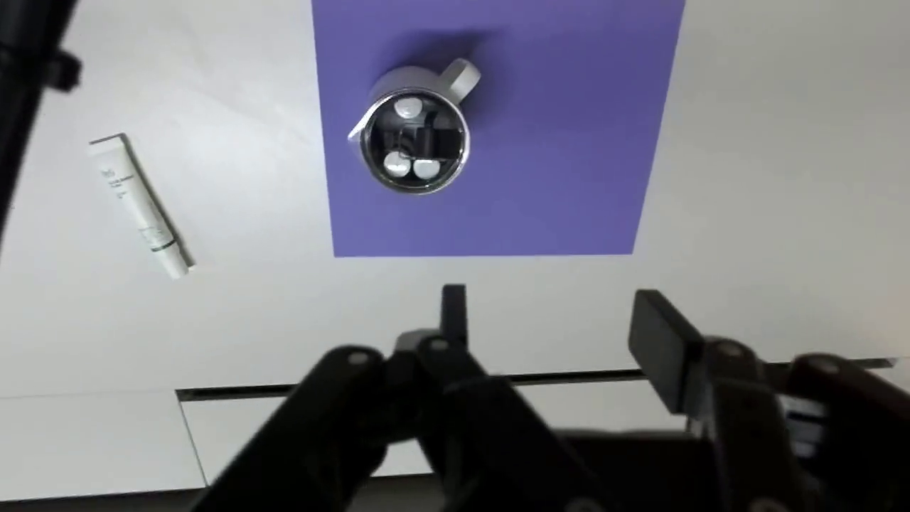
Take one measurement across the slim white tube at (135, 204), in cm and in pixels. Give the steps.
Physical span ≈ 14.2 cm
Edge pixels: (102, 139), (174, 278)
Apparent span = √((174 − 102)² + (278 − 139)²) = 157 px
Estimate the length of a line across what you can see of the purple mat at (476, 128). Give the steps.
Physical span ≈ 32.6 cm
Edge pixels: (323, 128), (659, 128)
Apparent span = 659 − 323 = 336 px
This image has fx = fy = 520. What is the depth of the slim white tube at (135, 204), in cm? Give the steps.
Depth = focal length × physical span / apparent span = 520 × 14.2 / 157 = 47.0 cm
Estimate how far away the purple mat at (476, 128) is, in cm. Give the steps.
Depth = focal length × physical span / apparent span = 520 × 32.6 / 336 = 50.5 cm
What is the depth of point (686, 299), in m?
0.626
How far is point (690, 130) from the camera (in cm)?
52.1
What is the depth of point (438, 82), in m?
0.412
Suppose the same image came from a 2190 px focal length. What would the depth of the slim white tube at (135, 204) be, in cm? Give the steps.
Depth = focal length × physical span / apparent span = 2190 × 14.2 / 157 = 198.1 cm
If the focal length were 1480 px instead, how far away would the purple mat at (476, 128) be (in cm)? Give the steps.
Depth = focal length × physical span / apparent span = 1480 × 32.6 / 336 = 143.6 cm
